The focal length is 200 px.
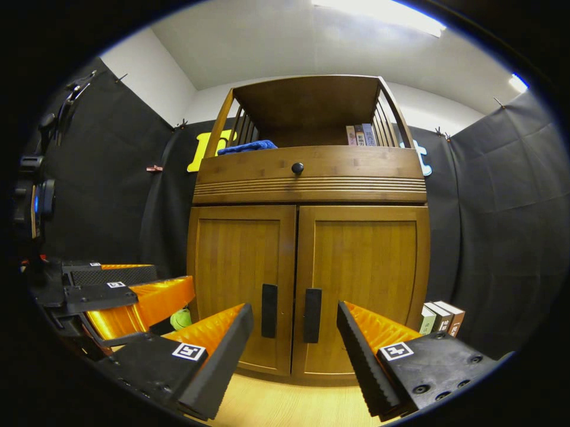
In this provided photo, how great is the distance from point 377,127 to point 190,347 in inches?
35.19

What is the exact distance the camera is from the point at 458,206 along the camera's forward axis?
2.438 feet

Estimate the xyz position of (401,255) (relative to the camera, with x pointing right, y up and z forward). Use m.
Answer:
(0.232, -0.094, 0.324)

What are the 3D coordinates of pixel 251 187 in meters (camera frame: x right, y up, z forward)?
(-0.078, 0.070, 0.437)

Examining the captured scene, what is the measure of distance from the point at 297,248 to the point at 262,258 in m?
0.079

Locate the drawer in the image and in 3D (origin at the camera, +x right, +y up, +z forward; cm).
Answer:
(307,172), at (5.1, 10.5, 41.7)

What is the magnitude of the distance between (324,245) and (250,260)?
16.2cm

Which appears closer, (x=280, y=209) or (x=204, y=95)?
(x=280, y=209)

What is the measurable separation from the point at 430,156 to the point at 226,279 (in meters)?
1.245

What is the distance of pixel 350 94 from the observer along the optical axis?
0.626 meters

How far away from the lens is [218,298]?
1.287 feet

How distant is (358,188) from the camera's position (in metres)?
0.378

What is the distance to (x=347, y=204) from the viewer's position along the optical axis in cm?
38.2

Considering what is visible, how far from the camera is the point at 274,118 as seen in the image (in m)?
0.836

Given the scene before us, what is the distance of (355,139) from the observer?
2.242 feet

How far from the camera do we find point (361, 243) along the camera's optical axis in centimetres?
35.0

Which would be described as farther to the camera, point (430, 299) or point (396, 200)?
point (430, 299)

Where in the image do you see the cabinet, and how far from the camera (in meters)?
(307, 238), 0.375 meters

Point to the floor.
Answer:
[293,406]
